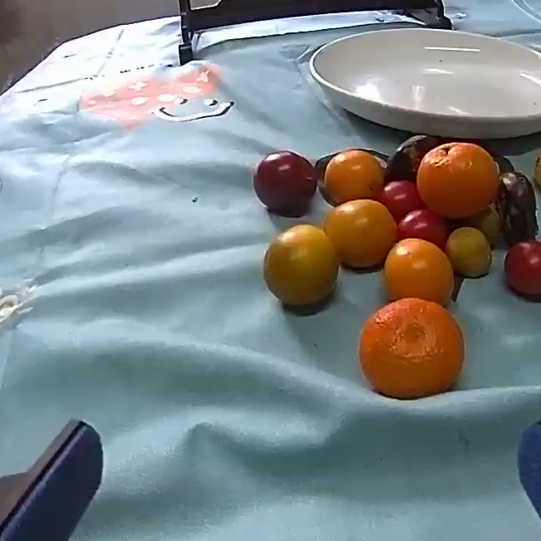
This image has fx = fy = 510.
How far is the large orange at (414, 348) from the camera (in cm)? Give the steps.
Real size ~ 4.4 cm
Edge pixels: (359, 348), (464, 348)
Size in pixels = 464 - 359 = 105 px
Depth = focal length * real size / size in pixels = 510 * 4.4 / 105 = 21.4 cm
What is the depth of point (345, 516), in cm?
17.0
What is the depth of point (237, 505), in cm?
17.9
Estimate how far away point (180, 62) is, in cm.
59.0
